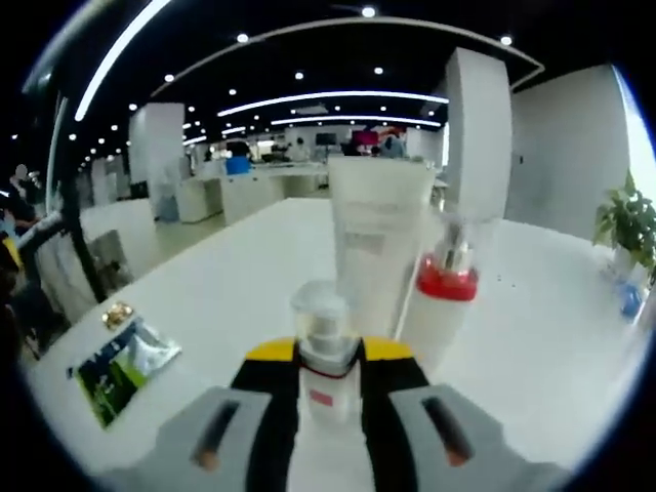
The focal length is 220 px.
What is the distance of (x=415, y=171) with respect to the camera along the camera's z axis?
101 mm

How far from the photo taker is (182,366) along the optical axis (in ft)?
0.55

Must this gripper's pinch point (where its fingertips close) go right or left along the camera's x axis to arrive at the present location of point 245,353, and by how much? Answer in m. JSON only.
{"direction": "left", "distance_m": 0.104}

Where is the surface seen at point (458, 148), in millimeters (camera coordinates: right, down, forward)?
(1518, -1121, 2006)

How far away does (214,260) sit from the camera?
1.314ft

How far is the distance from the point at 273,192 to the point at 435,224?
101.66 inches

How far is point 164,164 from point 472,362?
481.6 cm

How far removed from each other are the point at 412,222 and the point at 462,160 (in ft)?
8.18

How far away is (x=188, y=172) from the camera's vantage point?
3.07 metres

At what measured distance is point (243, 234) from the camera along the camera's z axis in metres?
0.54

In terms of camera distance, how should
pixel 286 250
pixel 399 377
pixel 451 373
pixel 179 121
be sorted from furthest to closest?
1. pixel 179 121
2. pixel 286 250
3. pixel 451 373
4. pixel 399 377

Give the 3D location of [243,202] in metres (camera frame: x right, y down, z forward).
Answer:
(-1.111, -0.530, 2.585)

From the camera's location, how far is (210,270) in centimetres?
36.7

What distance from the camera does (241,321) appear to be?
25.0cm

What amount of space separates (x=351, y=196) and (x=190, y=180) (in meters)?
3.64

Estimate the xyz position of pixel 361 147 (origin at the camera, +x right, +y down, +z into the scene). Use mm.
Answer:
(694, -2099, 4309)

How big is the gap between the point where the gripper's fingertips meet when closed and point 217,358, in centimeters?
16.5

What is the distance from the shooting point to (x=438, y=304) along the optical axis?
0.10 m

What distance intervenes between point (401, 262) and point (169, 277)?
1.361 ft

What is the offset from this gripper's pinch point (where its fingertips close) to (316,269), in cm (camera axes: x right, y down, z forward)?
(-3.5, -1.0, 25.2)

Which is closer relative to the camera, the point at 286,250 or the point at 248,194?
the point at 286,250

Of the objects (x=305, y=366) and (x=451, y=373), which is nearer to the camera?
(x=305, y=366)

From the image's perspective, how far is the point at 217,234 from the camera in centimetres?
54.7

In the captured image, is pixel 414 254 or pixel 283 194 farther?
pixel 283 194

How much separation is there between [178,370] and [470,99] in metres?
2.84

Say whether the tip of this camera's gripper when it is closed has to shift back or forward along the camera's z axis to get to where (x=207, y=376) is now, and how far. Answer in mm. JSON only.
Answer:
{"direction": "forward", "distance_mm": 36}

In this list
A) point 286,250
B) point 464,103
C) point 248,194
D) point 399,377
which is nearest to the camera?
point 399,377
